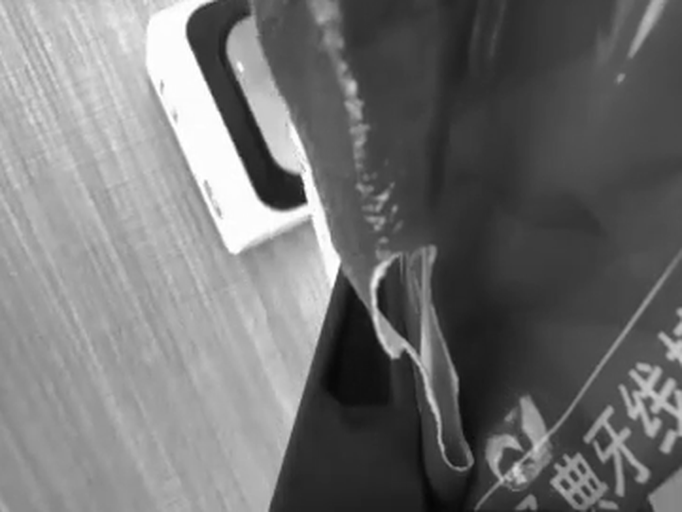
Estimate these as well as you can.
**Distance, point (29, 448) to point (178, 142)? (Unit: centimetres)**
Roughly 14.2 centimeters.

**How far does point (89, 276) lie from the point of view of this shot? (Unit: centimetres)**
Roughly 26.7 centimeters.

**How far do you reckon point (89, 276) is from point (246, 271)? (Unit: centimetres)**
Roughly 6.6 centimeters.

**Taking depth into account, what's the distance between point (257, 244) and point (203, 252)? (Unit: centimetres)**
Roughly 2.4 centimeters.

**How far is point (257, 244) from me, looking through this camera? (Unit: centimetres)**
Roughly 27.9 centimeters.

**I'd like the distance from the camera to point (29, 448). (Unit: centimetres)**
Roughly 26.0 centimeters.

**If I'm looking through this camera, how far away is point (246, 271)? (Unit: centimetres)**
Roughly 28.1 centimeters.

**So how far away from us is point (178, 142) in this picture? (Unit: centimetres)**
Roughly 26.7 centimeters.

